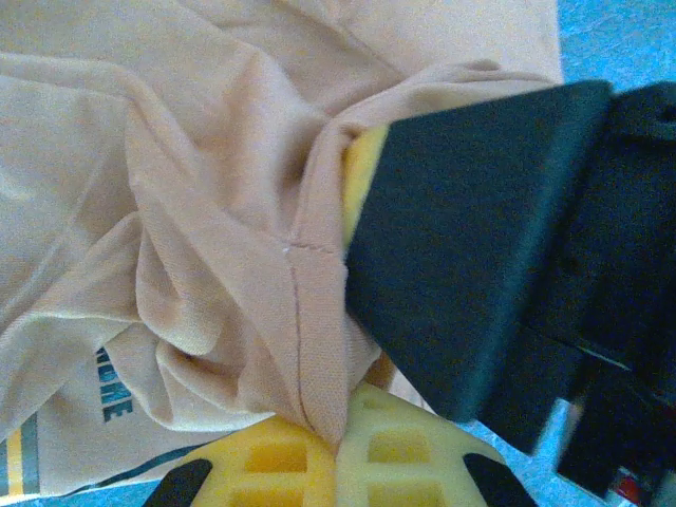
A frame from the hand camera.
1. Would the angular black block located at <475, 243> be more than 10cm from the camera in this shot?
no
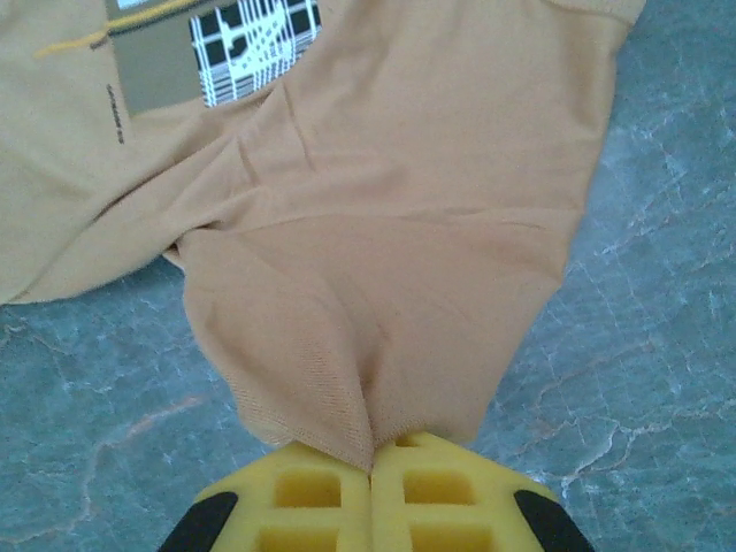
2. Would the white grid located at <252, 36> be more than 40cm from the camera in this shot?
no
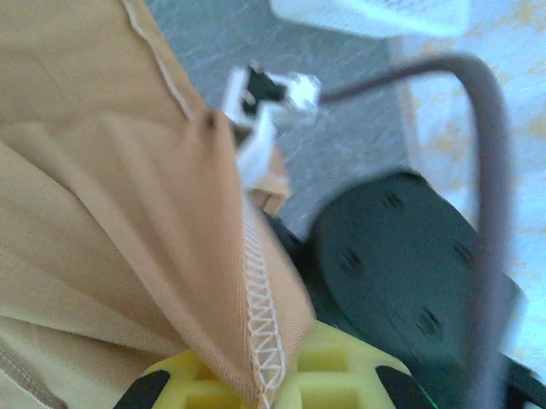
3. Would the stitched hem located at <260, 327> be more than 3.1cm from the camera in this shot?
yes
